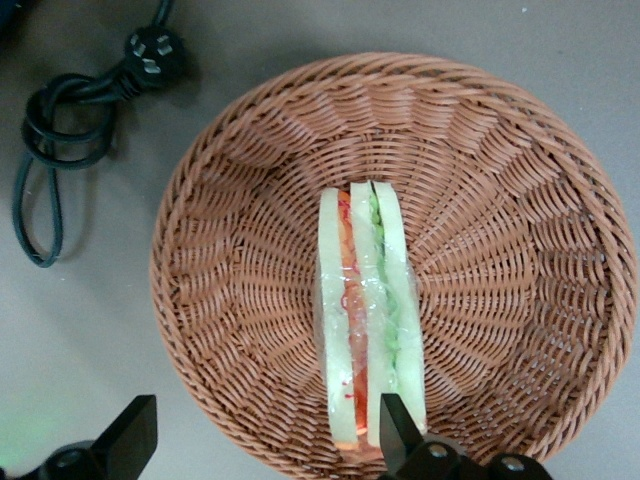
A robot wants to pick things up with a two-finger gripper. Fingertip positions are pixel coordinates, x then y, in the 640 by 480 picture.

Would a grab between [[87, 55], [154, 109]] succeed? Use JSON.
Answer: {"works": true}

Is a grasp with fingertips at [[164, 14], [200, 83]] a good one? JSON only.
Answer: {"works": false, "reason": "off_balance"}

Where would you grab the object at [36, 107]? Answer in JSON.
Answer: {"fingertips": [[73, 37], [143, 135]]}

